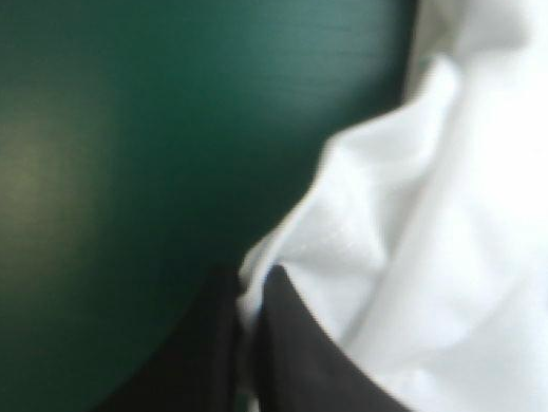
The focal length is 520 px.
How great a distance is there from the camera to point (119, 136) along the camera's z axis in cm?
16.2

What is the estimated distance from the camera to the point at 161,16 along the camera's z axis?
157mm

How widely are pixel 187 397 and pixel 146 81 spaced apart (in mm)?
113

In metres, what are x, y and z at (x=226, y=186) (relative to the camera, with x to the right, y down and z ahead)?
(-0.015, -0.006, 0.165)

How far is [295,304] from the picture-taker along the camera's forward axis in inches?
3.88

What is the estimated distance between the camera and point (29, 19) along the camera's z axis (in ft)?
0.51

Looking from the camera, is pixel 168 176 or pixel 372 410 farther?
pixel 168 176

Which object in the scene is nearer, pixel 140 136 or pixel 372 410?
pixel 372 410

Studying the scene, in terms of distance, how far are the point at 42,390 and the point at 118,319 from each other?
0.112 feet

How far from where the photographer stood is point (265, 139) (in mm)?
164

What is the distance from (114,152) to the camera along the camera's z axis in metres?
0.16

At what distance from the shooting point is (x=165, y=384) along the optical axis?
0.240 feet

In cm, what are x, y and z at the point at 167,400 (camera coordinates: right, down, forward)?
(-1.4, 2.5, 6.9)

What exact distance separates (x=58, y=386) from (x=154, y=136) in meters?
0.09

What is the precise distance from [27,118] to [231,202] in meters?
0.07

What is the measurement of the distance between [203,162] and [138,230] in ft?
0.10

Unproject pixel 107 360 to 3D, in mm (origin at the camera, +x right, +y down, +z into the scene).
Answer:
(-54, 50, 172)

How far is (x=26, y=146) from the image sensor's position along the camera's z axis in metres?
0.16

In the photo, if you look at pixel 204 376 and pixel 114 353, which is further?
pixel 114 353

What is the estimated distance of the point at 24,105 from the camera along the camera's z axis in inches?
6.25

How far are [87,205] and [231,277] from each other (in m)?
0.08
